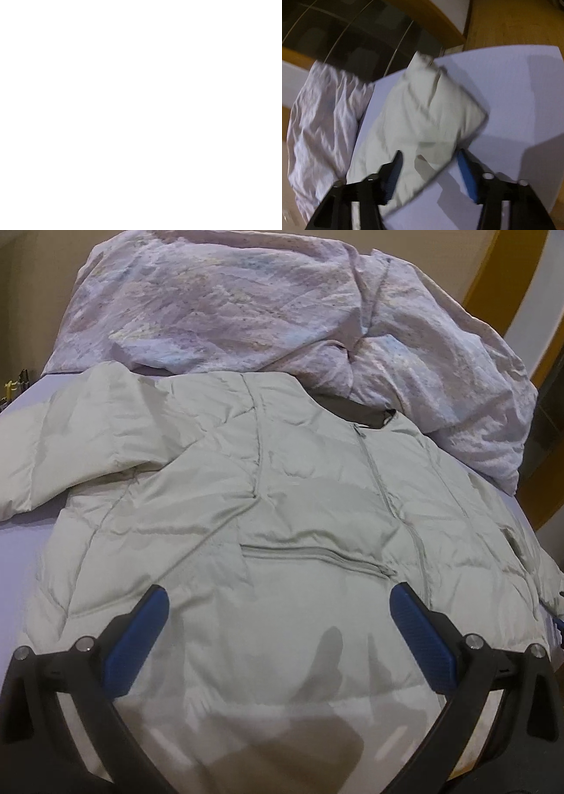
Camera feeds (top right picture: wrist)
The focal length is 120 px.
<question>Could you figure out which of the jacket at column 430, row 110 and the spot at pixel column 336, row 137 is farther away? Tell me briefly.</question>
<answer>Farther: the spot at pixel column 336, row 137</answer>
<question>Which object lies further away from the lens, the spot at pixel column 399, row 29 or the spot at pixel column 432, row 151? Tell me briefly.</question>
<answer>Probably the spot at pixel column 399, row 29.</answer>
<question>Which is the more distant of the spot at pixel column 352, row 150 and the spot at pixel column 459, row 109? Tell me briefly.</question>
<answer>I'd go with the spot at pixel column 352, row 150.</answer>
